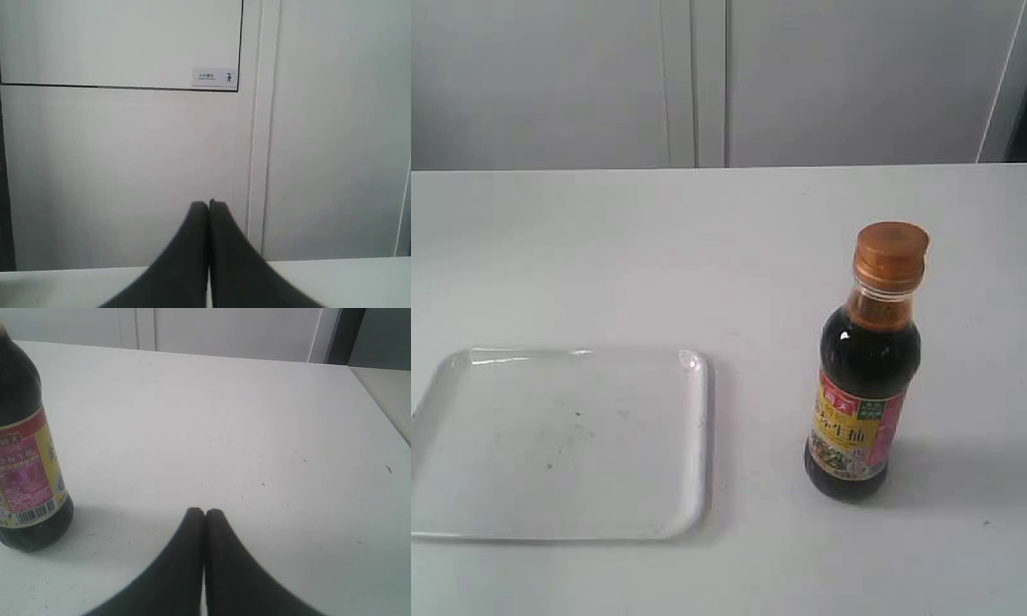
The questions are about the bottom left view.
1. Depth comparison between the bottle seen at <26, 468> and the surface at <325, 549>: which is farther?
The surface at <325, 549>
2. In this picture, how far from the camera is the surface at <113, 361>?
63.8 centimeters
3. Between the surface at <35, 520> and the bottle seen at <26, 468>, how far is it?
5.2 centimeters
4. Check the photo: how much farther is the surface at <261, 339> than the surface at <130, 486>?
67.2 centimeters
